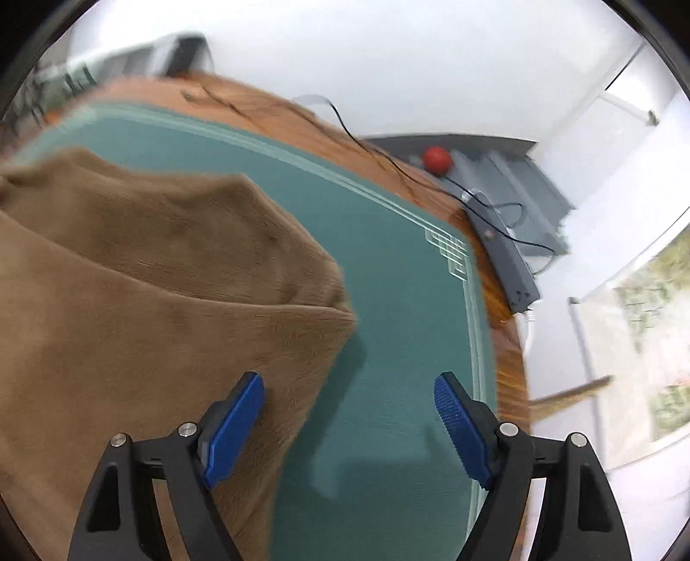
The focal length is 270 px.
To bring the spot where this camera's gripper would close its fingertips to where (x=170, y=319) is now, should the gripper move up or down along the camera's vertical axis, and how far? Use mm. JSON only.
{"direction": "up", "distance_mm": 26}

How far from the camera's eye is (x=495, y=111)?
1224 millimetres

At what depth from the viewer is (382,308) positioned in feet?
0.74

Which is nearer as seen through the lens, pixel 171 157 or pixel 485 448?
pixel 485 448

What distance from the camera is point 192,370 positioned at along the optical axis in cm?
12.2

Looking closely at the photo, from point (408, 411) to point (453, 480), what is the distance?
0.253ft

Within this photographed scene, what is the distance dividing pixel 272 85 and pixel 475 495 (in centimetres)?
194.9

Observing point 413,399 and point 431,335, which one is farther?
point 431,335

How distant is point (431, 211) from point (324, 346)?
11.46 inches

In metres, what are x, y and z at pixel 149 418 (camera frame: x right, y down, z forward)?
(-0.104, 0.061, 0.100)

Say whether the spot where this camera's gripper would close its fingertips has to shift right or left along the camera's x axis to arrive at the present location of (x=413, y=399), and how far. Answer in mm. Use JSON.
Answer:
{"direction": "right", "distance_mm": 51}

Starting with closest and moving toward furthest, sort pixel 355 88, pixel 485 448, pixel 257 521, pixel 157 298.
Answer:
1. pixel 485 448
2. pixel 257 521
3. pixel 157 298
4. pixel 355 88

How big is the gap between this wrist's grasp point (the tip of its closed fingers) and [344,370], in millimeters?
54

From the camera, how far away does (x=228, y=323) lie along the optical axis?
140 millimetres

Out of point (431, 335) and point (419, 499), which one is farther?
point (431, 335)

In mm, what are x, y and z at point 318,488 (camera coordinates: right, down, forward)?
(-18, 114, 131)

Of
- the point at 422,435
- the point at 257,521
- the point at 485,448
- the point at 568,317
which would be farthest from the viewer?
the point at 568,317

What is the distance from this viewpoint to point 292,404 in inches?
5.32

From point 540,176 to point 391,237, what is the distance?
1.79 m

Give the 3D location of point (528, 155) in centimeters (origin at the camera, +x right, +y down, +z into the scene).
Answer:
(137.8, -110.9, 143.4)

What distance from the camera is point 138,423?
95mm

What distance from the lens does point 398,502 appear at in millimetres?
144

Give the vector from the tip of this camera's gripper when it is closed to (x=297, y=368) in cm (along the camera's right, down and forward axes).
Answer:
(-3.0, 0.2, 1.7)

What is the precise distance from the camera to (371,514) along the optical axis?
0.13 meters

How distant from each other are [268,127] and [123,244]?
0.933 ft

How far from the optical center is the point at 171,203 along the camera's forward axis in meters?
0.16

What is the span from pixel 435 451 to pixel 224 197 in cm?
25.8
